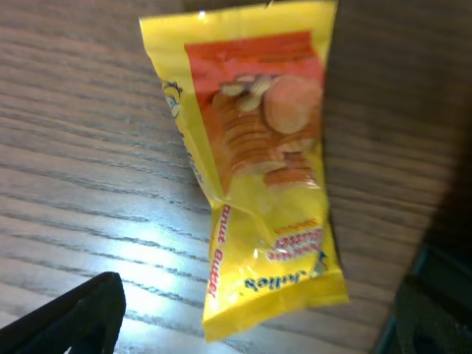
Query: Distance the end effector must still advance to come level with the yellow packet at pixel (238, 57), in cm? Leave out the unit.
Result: 4.2
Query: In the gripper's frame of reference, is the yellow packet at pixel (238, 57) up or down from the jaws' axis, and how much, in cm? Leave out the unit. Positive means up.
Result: 6.1
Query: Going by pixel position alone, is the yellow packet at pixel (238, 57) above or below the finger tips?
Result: above
